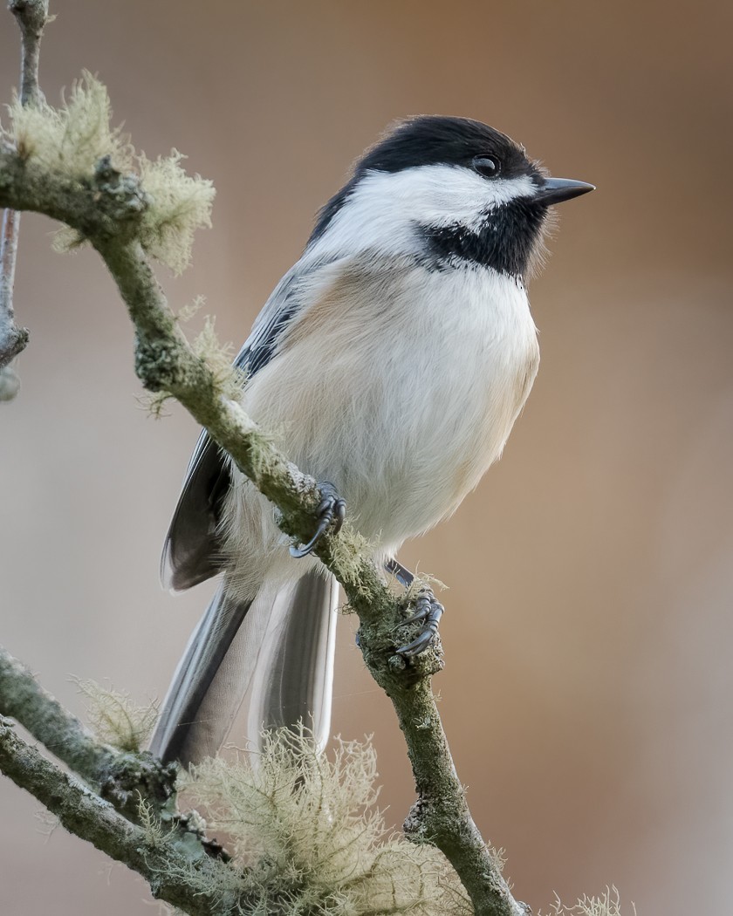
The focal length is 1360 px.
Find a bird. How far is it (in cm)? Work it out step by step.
Position in the image: (361, 413)
Endpoints: (187, 762), (494, 129)
Span in the image = √((494 - 187)² + (762 - 129)²) = 704 px
Real span ≈ 12.0 cm
Depth = focal length · real span / span in the image = 1360 · 12.0 / 704 = 23.2 cm
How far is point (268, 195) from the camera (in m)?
0.321
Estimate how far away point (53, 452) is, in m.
0.298
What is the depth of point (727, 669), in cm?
31.0
